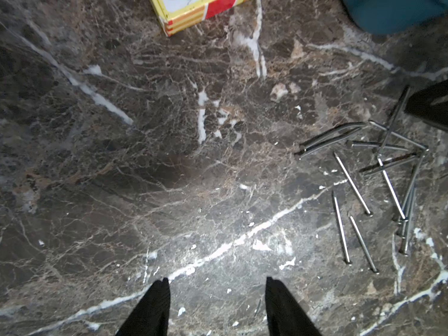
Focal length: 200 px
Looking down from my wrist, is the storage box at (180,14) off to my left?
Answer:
yes
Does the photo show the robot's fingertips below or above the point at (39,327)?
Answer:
above
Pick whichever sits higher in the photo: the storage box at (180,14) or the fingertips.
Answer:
the storage box at (180,14)
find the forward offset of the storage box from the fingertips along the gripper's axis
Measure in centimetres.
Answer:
10.2
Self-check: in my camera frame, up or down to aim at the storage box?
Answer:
up
